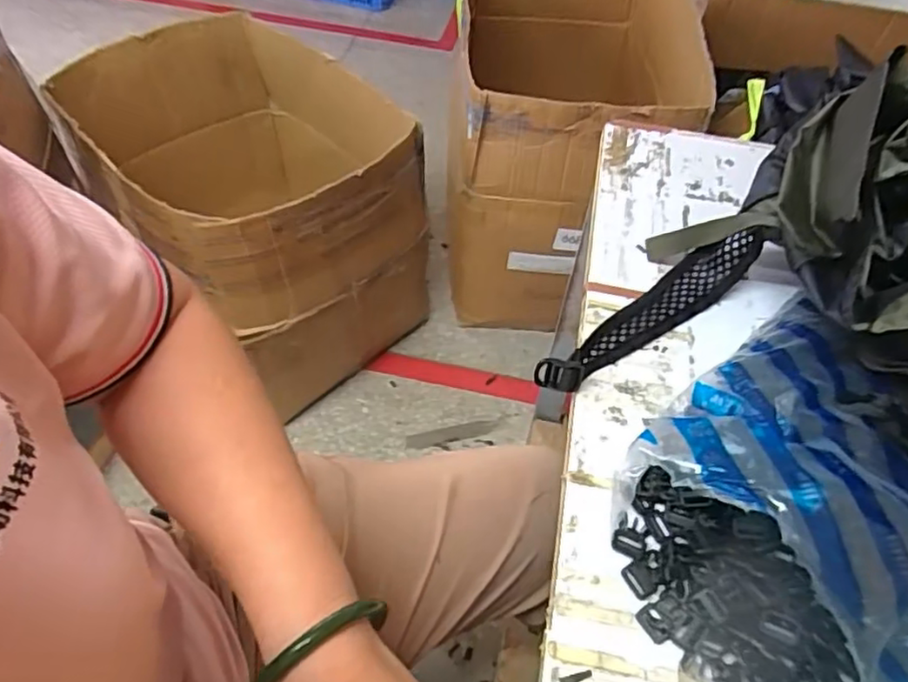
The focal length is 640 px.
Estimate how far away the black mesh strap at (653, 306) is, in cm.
52.1
